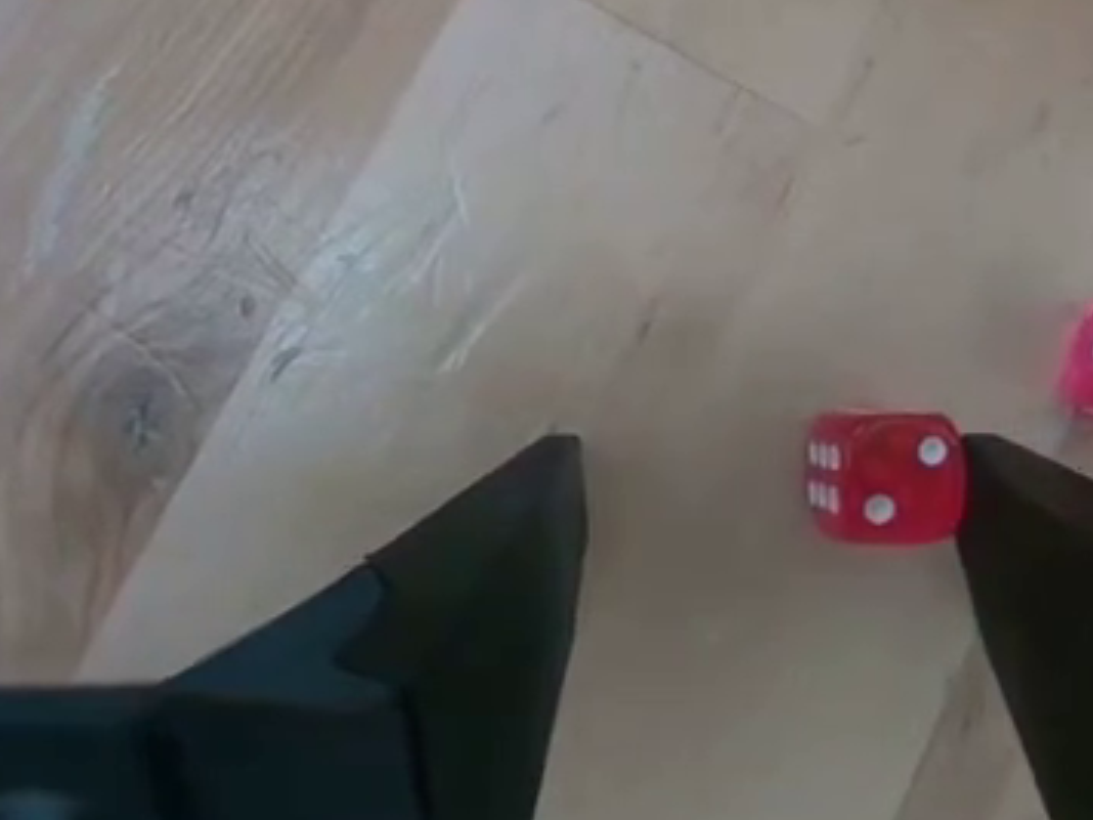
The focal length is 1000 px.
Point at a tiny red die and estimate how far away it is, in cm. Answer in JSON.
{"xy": [885, 456], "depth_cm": 10.4}
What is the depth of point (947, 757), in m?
0.12
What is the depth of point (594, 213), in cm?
11.3
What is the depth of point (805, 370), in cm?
11.6
